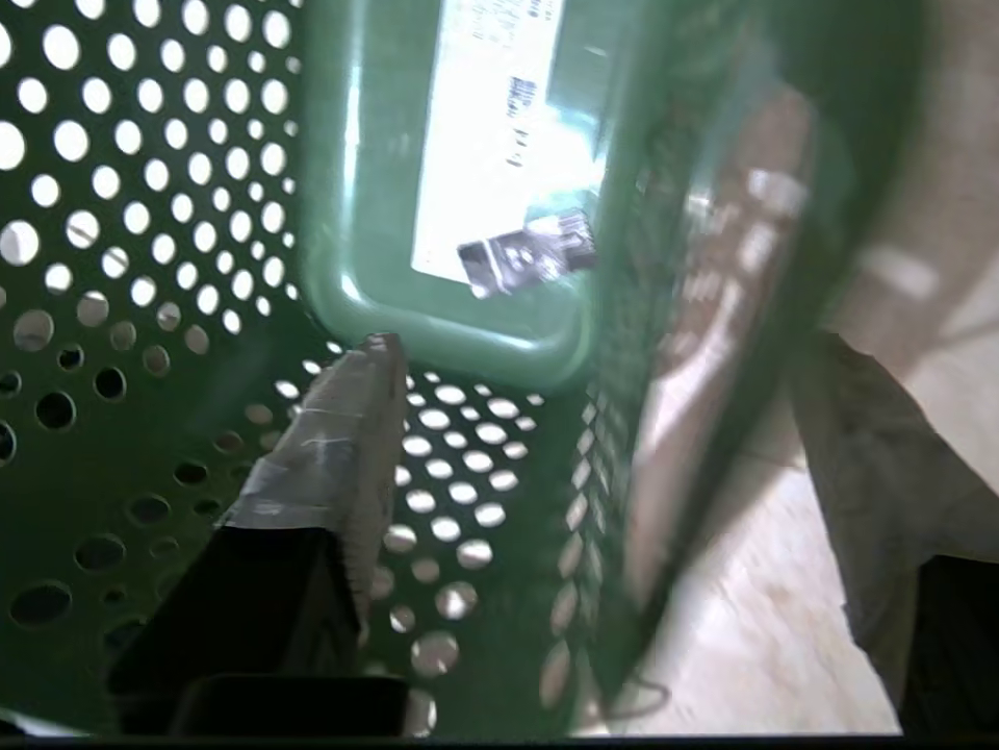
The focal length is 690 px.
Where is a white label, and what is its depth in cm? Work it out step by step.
Position in the image: (494, 32)
Edges: (427, 128), (531, 144)
Apparent span = √((531 - 427)² + (144 - 128)²) = 105 px
Real span ≈ 6.4 cm
Depth = focal length × real span / apparent span = 690 × 6.4 / 105 = 42.1 cm
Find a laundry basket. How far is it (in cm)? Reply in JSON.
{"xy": [60, 206], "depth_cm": 23.2}
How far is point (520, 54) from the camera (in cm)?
39.2
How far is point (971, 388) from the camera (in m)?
0.423
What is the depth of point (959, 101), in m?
0.360
